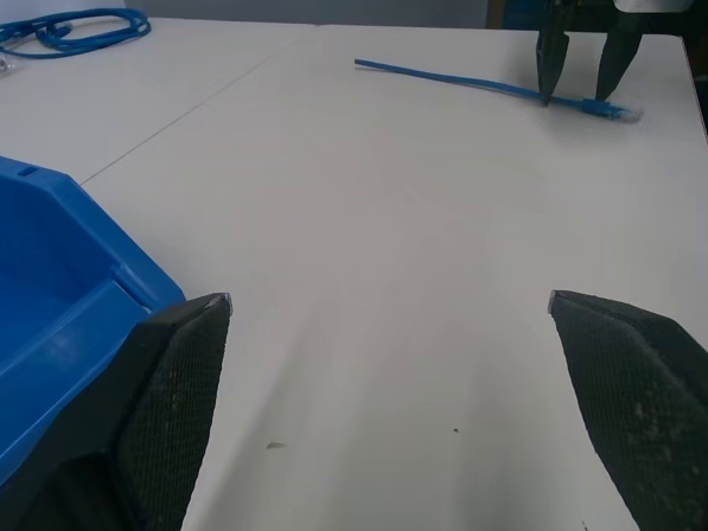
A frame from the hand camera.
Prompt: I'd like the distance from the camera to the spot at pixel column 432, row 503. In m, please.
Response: Somewhere near 0.148 metres.

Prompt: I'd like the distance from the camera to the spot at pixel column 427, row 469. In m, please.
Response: Somewhere near 0.156 metres.

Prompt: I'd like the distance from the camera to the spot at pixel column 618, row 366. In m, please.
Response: Somewhere near 0.076 metres.

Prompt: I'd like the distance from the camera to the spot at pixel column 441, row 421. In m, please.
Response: Somewhere near 0.169 metres.

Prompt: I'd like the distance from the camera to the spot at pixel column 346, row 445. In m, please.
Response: Somewhere near 0.167 metres.

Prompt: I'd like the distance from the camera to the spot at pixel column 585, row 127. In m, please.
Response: Somewhere near 0.327 metres.

